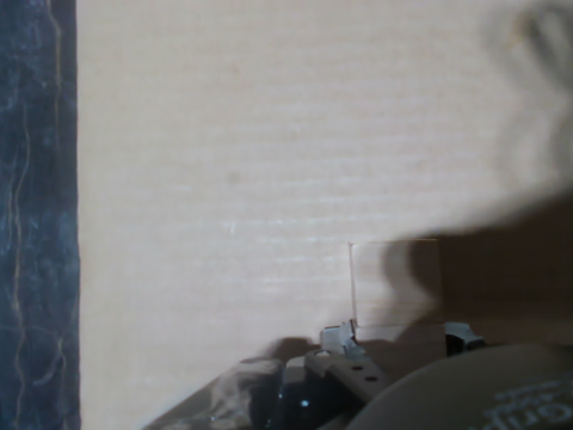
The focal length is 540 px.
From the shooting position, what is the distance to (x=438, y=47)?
0.23 meters

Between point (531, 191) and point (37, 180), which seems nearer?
point (531, 191)

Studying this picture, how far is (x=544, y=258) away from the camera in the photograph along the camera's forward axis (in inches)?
8.46

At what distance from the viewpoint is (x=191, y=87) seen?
0.763ft

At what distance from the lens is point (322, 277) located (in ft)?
0.73

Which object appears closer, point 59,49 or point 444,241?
point 444,241

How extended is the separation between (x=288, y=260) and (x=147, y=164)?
0.07 m

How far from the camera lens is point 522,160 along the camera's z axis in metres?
0.22

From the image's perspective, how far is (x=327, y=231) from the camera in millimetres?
223

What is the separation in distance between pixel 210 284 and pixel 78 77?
108 millimetres

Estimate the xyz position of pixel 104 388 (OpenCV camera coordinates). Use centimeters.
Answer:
(-7.5, 7.2, 22.6)

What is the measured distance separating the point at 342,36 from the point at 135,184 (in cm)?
10.8

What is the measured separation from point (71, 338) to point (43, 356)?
0.01 meters

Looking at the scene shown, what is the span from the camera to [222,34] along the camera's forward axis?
0.765ft

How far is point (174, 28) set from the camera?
0.772ft

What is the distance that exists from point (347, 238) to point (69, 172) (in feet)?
0.41

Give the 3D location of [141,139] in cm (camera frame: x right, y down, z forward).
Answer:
(-6.2, -3.2, 23.3)

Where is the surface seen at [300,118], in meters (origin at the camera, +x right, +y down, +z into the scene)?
(0.006, -0.040, 0.227)

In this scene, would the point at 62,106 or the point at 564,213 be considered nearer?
the point at 564,213

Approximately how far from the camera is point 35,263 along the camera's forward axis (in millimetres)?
236

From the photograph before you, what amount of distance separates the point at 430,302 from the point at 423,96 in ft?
0.28
